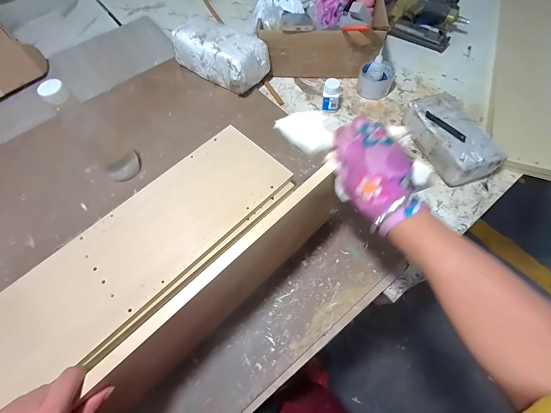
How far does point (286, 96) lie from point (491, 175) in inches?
20.42

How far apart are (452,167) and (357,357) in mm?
961

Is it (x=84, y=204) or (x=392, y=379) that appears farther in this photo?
(x=392, y=379)

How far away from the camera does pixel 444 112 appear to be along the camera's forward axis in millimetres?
603

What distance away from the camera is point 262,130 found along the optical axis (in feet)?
2.267

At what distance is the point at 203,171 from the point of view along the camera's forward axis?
1.872 feet

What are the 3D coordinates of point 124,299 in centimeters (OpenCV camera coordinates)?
(-25.2, 15.6, 46.1)

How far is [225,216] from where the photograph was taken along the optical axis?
1.682 feet

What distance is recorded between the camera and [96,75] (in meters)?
0.930

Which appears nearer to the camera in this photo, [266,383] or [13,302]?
[266,383]

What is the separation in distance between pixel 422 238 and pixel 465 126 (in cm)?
42.8

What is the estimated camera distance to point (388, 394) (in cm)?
118.7

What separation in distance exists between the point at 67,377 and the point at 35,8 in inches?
52.61

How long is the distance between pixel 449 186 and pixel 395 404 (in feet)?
3.460

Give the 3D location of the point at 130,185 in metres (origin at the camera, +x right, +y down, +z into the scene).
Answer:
(-0.327, -0.048, 0.623)

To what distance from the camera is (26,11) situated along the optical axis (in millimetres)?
995

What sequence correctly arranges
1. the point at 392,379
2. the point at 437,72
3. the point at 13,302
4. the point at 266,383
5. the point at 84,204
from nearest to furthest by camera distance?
1. the point at 266,383
2. the point at 13,302
3. the point at 84,204
4. the point at 437,72
5. the point at 392,379

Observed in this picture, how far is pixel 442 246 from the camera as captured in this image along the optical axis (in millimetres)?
279

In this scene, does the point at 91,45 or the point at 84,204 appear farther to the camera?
the point at 91,45

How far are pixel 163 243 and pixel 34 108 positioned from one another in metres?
0.588

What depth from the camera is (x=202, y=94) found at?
74.2cm

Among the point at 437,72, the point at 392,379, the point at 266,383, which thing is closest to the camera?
the point at 266,383

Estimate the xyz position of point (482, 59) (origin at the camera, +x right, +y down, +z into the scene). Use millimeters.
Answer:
(587, -418, 783)
